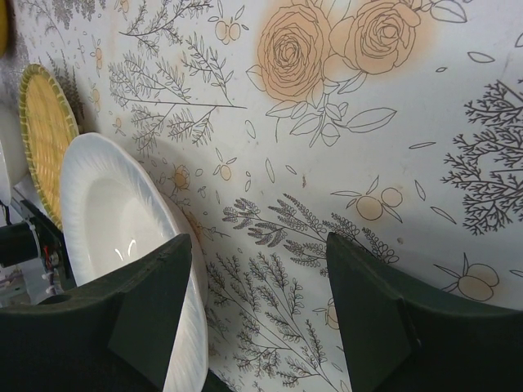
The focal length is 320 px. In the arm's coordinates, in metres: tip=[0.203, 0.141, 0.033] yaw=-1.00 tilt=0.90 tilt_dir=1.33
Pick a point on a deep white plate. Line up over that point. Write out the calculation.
Deep white plate: pixel (117, 218)
Going straight down, the gripper lands at: (291, 226)
Offset right in the image: about -0.172 m
Offset up in the image: about -0.031 m, ignoring height (the point only appears above the landing spot because of the viewpoint)
Image right, in the arm's axes = (cos(yaw), sin(yaw)) = (cos(-1.00), sin(-1.00)) = (0.540, -0.841)
Image up, in the arm's axes = (-sin(yaw), cos(yaw)) = (0.841, 0.540)
Move = offset right * image right + offset up * image up = -0.172 * (0.540, -0.841) + (-0.031) * (0.841, 0.540) = (-0.119, 0.128) m
Goal = tip + move = (0.203, 0.141) + (-0.119, 0.128) = (0.084, 0.269) m
Distance to move = sqrt((-0.119)^2 + 0.128^2) = 0.175 m
Lined up before the move (within 0.02 m)? 0.175 >= 0.02, so no
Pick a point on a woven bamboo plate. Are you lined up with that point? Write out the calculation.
Woven bamboo plate: pixel (47, 122)
Going straight down, the gripper lands at: (291, 226)
Offset right in the image: about -0.323 m
Offset up in the image: about 0.046 m
Image right, in the arm's axes = (cos(yaw), sin(yaw)) = (cos(-1.00), sin(-1.00)) = (0.540, -0.841)
Image up, in the arm's axes = (-sin(yaw), cos(yaw)) = (0.841, 0.540)
Move = offset right * image right + offset up * image up = -0.323 * (0.540, -0.841) + 0.046 * (0.841, 0.540) = (-0.136, 0.296) m
Goal = tip + move = (0.203, 0.141) + (-0.136, 0.296) = (0.067, 0.437) m
Distance to move = sqrt((-0.136)^2 + 0.296^2) = 0.326 m
Lined up (within 0.02 m)? 0.326 >= 0.02, so no
